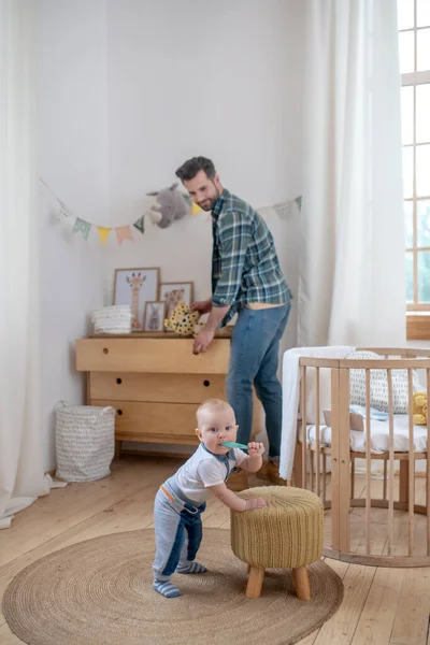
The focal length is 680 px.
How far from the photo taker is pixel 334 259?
319cm

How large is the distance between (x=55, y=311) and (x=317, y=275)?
1.26 metres

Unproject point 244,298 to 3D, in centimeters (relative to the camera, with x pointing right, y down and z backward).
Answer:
(12, -10, -288)

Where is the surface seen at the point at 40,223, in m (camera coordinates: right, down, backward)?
(-0.80, -0.46, -3.14)

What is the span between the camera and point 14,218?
2715mm

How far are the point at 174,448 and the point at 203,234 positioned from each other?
1133 mm

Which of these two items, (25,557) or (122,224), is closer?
(25,557)

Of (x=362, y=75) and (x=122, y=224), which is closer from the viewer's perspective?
(x=362, y=75)

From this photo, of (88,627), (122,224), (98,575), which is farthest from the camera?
(122,224)

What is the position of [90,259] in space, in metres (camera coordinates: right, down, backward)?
(-0.66, -0.33, -3.61)

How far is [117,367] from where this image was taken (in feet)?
10.8

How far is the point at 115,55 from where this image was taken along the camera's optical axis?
12.3 feet

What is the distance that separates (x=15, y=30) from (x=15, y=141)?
439 mm

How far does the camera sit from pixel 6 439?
2.62m

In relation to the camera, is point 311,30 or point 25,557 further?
point 311,30

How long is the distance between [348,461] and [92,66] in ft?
8.55

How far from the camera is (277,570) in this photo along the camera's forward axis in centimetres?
198

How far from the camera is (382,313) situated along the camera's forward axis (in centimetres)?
309

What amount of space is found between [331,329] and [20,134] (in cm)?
157

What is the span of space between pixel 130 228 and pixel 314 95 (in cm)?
118

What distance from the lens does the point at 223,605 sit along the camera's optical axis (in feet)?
5.66

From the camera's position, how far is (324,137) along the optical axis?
3.19 m

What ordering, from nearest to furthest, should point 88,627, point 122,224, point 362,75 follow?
point 88,627 < point 362,75 < point 122,224
